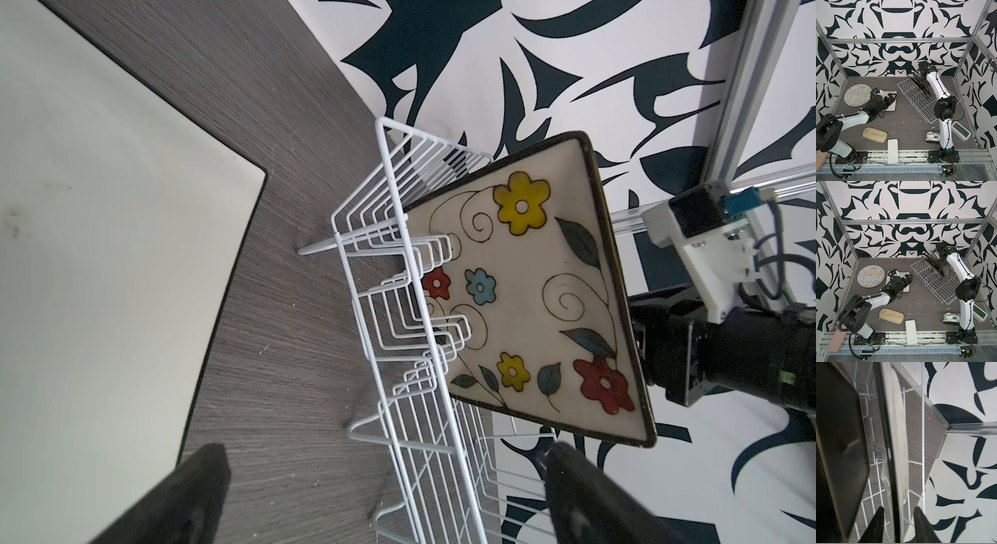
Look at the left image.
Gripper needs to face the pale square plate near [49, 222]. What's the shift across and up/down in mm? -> left by 148mm and up by 40mm
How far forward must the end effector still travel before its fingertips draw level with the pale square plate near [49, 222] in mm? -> 84mm
